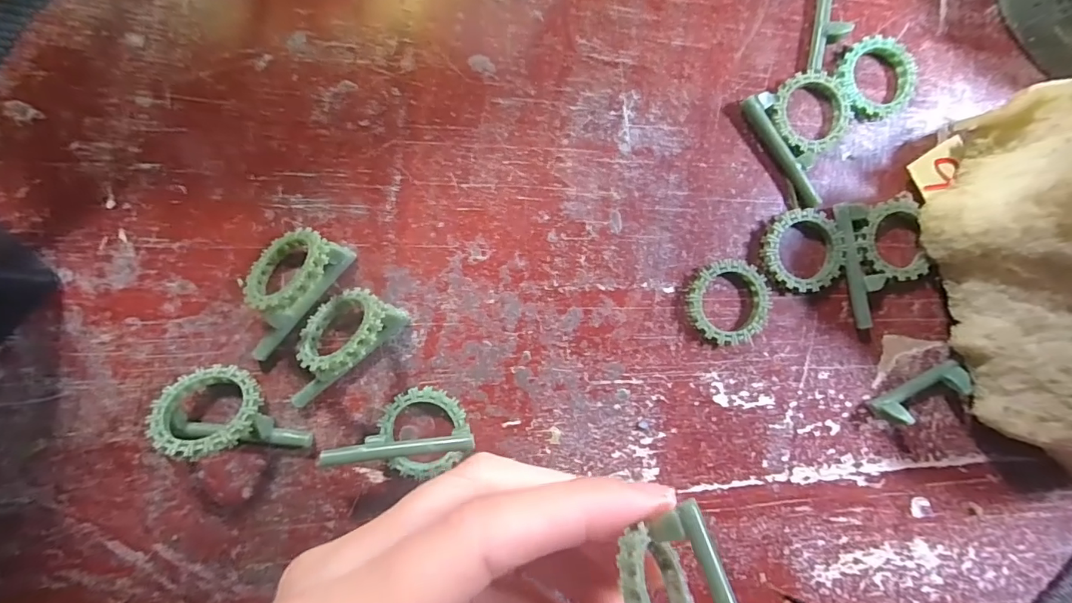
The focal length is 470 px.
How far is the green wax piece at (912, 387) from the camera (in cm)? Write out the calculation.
Opposite edges: (881, 416), (967, 372)
Actual size ≈ 3.1 cm
Apparent size = √((967 − 881)² + (416 − 372)²) = 97 px
Distance from the camera = focal length × actual size / apparent size = 470 × 3.1 / 97 = 15.0 cm
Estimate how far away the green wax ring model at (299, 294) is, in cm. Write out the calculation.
Opposite edges: (350, 248), (253, 357)
Actual size ≈ 4.0 cm
Apparent size = √((350 − 253)² + (357 − 248)²) = 146 px
Distance from the camera = focal length × actual size / apparent size = 470 × 4.0 / 146 = 12.9 cm
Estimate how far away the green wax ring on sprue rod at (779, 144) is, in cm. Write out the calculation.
Opposite edges: (754, 94), (804, 207)
Actual size ≈ 4.0 cm
Apparent size = √((804 − 754)² + (207 − 94)²) = 124 px
Distance from the camera = focal length × actual size / apparent size = 470 × 4.0 / 124 = 15.2 cm
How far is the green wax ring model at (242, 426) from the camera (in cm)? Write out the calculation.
Opposite edges: (155, 449), (311, 433)
Actual size ≈ 4.3 cm
Apparent size = √((311 − 155)² + (449 − 433)²) = 157 px
Distance from the camera = focal length × actual size / apparent size = 470 × 4.3 / 157 = 12.9 cm
